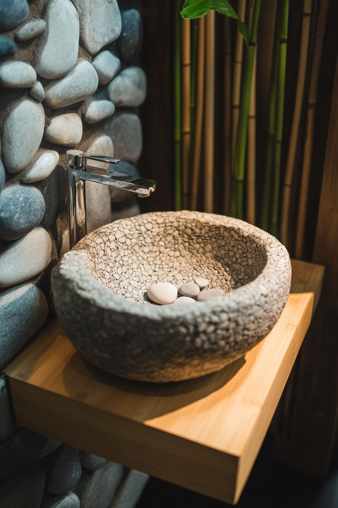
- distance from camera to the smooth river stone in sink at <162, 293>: 1.39 m
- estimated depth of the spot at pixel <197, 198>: 1.72 m
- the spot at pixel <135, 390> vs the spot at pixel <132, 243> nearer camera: the spot at pixel <135, 390>
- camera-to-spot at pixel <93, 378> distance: 1.27 m
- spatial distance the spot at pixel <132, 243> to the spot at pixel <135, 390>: 0.35 m
